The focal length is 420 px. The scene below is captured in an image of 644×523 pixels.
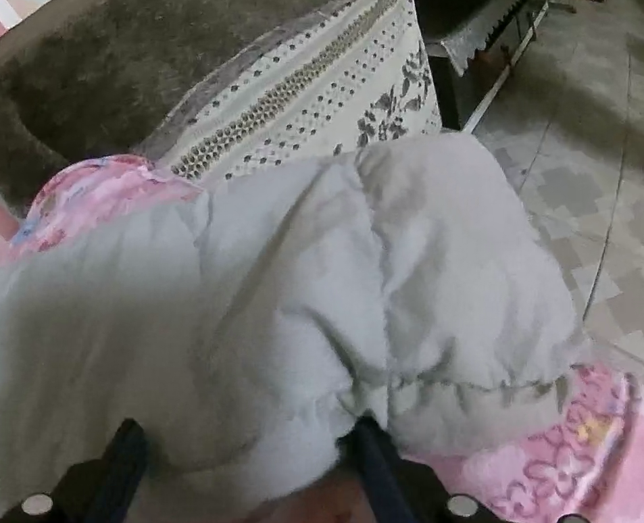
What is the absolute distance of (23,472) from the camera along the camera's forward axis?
0.106 meters

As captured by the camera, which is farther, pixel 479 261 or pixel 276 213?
pixel 276 213

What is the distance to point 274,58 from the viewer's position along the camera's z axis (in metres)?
0.496

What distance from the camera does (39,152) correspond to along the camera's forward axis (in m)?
0.333

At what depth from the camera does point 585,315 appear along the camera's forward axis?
867 millimetres

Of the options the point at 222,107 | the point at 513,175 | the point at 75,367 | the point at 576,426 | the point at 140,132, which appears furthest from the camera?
the point at 513,175

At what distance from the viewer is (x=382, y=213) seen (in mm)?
116

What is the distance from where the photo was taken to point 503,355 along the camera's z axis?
3.93 inches

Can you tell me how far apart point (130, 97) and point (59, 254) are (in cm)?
28.2

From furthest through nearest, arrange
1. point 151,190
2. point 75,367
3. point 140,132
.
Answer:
point 140,132, point 151,190, point 75,367

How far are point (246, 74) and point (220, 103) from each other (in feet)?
0.173

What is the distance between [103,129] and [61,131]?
4.4 cm

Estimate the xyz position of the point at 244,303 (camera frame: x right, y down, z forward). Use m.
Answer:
(-0.021, 0.012, 0.112)

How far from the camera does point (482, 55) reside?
127.3 centimetres

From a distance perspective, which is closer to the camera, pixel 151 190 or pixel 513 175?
pixel 151 190

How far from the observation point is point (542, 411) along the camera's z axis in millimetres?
98

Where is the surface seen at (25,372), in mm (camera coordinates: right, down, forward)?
(-110, 39, 122)

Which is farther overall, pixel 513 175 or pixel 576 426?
pixel 513 175

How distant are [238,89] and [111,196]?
260mm

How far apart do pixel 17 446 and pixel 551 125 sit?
166.8 cm

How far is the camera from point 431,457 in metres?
0.101

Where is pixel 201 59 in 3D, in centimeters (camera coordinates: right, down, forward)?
(-12.0, -22.4, 40.2)

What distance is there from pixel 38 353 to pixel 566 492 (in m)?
0.178
